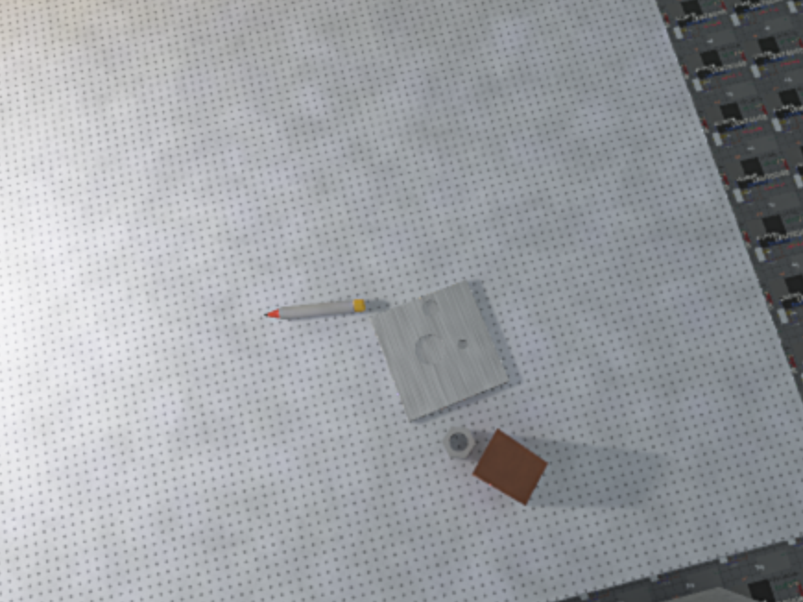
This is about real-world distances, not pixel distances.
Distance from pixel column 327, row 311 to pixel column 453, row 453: 258 mm
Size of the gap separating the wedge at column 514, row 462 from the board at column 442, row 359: 55 mm
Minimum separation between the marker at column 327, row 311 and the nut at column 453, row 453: 200 mm
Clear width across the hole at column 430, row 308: 23 mm
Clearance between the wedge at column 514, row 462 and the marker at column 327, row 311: 243 mm
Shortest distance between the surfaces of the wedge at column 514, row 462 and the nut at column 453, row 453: 15 mm
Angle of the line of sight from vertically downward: 15 deg
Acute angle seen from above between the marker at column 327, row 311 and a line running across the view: 5 deg
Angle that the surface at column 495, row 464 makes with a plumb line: 46 deg
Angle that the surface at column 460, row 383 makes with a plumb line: 90 deg
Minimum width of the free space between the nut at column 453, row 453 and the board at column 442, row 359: 28 mm
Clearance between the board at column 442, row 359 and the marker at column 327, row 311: 11 mm
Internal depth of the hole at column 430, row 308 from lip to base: 4 mm
